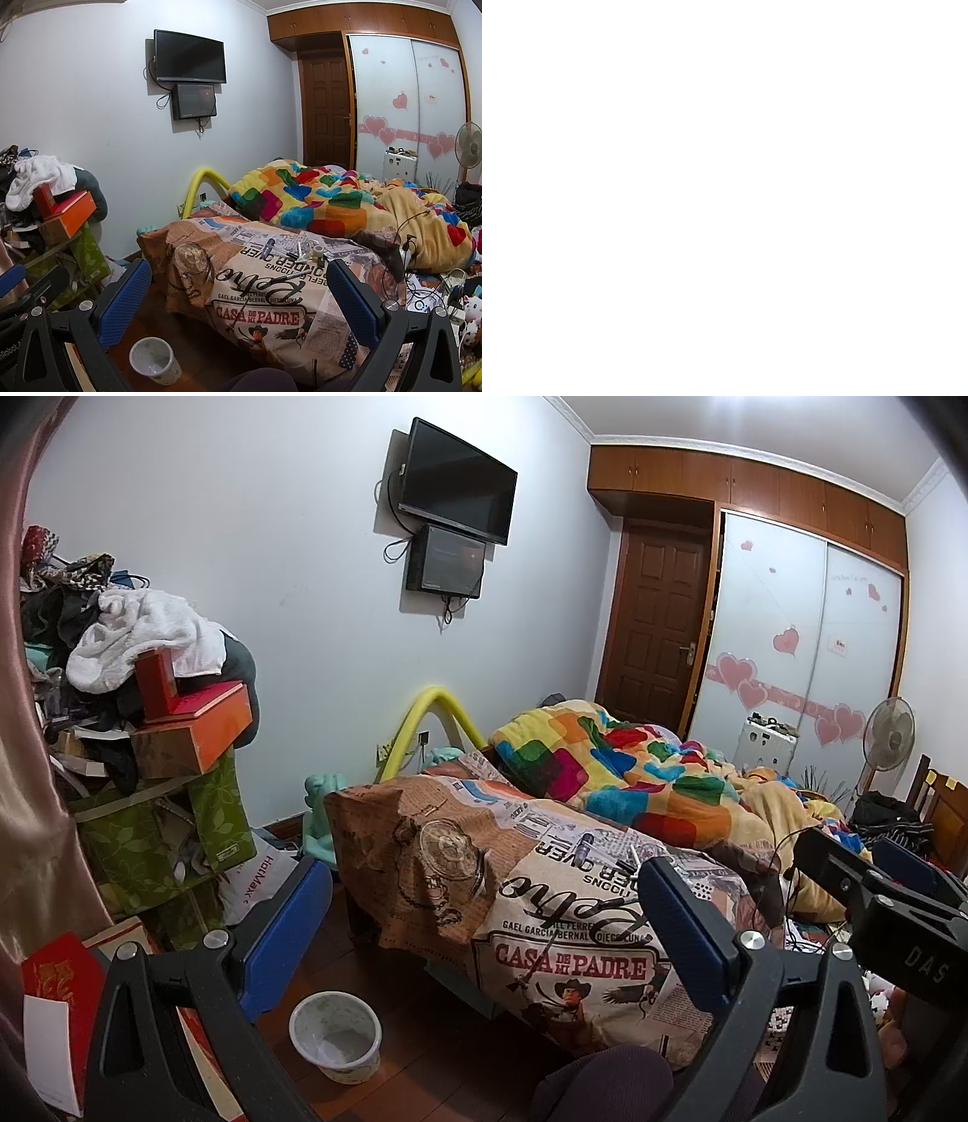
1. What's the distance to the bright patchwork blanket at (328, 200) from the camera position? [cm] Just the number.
85.8
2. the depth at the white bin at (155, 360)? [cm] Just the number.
64.6
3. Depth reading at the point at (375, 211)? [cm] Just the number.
73.5
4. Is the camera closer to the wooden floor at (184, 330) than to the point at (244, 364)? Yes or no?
No
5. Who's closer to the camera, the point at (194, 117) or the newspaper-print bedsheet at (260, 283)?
newspaper-print bedsheet at (260, 283)
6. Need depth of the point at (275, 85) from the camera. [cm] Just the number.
243.8
